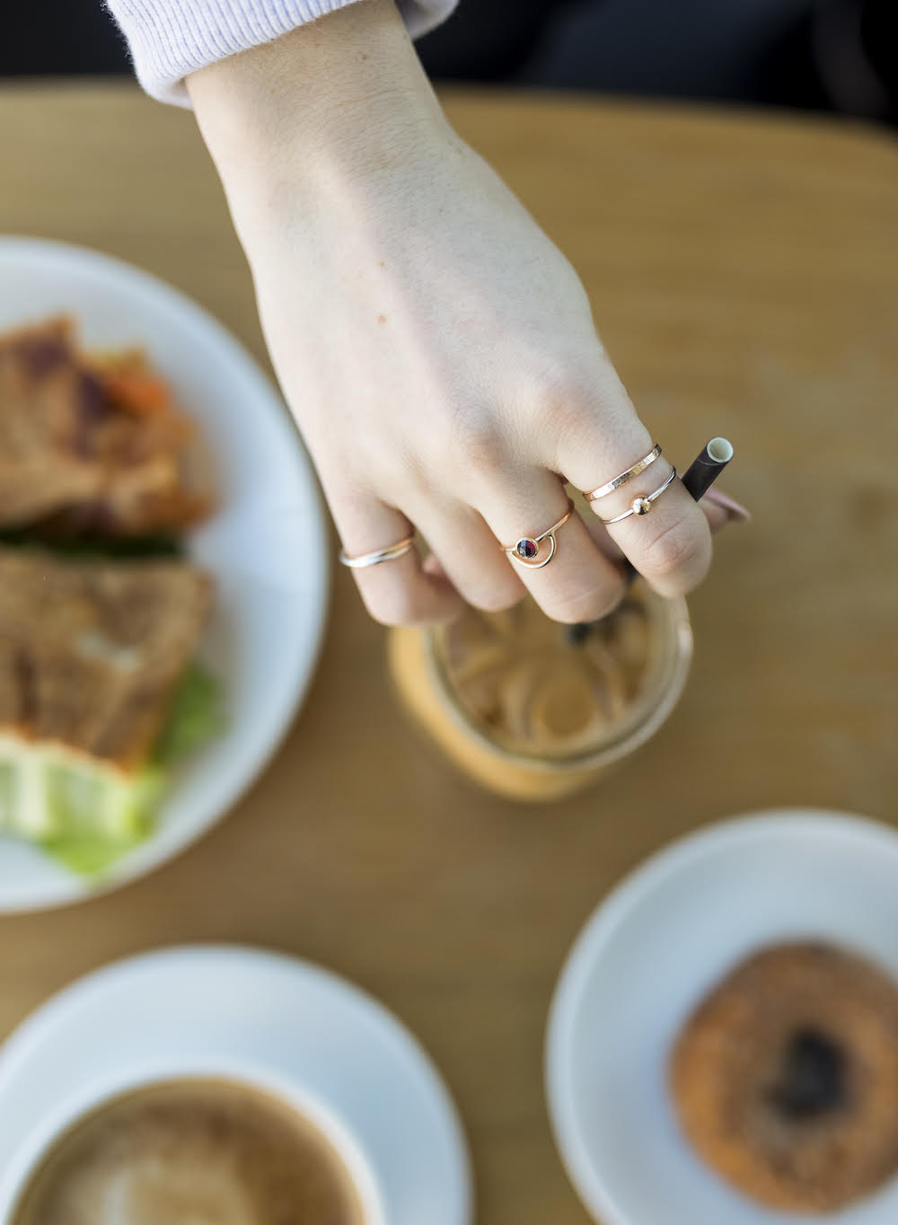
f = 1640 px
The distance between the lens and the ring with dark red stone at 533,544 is 13.9 in.
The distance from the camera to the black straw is 13.5 in.
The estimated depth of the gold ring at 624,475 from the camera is 13.4 in.
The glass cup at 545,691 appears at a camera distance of 16.2 in.
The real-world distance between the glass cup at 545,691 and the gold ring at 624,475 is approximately 3.5 in.
